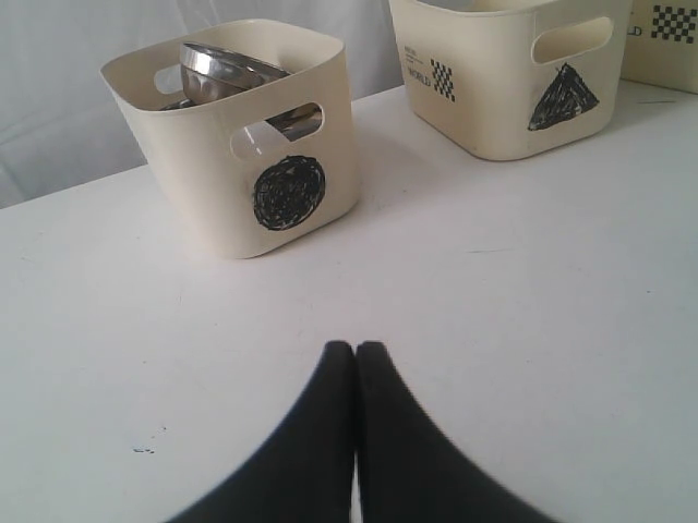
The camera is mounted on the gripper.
camera range to the spot at pixel 473,51 - 467 millimetres
closer to viewer the spot at pixel 404,218 vs the spot at pixel 671,311 - The spot at pixel 671,311
shallower of the spot at pixel 80,92 and the spot at pixel 224,476 - The spot at pixel 224,476
distance the spot at pixel 473,51 to the spot at pixel 671,311 - 261 millimetres
the spot at pixel 33,435 z distance from camera - 341 millimetres
viewer distance to the spot at pixel 116,98 - 419 millimetres
distance from the spot at pixel 404,218 to the spot at pixel 224,476 - 262 millimetres
